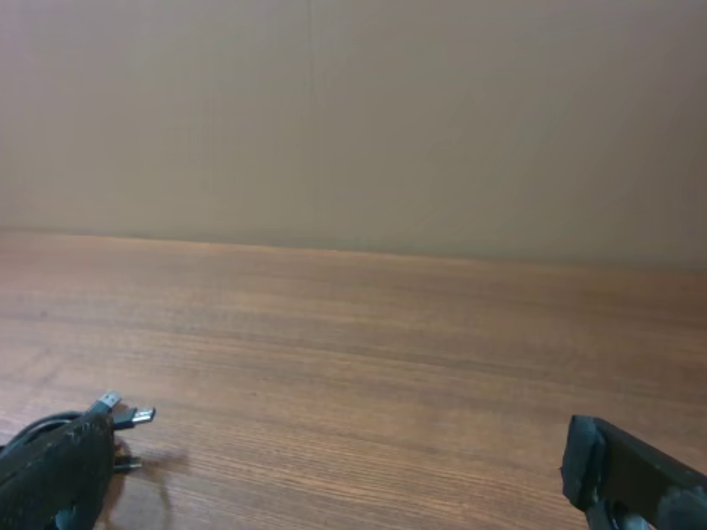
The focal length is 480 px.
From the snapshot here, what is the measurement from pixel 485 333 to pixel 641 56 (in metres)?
0.34

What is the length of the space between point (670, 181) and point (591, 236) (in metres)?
0.10

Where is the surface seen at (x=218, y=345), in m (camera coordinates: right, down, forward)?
(-0.131, 0.078, 0.463)

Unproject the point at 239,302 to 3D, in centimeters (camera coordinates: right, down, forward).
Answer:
(-12.9, 4.3, 54.0)

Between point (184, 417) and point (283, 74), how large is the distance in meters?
0.42

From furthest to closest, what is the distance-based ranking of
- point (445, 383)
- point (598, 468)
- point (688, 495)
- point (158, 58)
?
1. point (158, 58)
2. point (445, 383)
3. point (598, 468)
4. point (688, 495)

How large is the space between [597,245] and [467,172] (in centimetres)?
18.5

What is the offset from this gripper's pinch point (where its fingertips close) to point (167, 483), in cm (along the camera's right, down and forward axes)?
(-12.3, 11.2, 22.1)

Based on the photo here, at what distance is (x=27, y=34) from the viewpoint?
2.131 feet

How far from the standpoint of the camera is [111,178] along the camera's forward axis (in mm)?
719

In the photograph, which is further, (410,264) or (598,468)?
(410,264)

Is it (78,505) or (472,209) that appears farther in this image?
(472,209)

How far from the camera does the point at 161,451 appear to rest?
341 millimetres

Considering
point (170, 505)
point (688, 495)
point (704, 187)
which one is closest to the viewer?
point (688, 495)

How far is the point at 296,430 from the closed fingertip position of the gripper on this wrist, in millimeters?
280

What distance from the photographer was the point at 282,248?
68.0 cm

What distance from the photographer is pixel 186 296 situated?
55.5cm

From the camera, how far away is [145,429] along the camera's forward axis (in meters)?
0.36

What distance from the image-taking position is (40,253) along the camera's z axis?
0.69 meters

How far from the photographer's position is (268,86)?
1.986 ft

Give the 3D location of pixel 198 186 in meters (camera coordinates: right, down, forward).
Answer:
(-0.226, -0.115, 0.690)

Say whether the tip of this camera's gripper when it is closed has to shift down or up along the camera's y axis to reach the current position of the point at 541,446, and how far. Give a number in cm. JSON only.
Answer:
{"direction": "down", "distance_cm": 9.3}

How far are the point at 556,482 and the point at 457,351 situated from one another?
0.15 m

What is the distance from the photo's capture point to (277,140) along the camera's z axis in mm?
633

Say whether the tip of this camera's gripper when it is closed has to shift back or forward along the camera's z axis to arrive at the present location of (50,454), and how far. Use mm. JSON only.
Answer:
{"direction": "back", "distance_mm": 20}

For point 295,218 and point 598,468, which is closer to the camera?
point 598,468

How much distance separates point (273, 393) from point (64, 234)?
0.57m
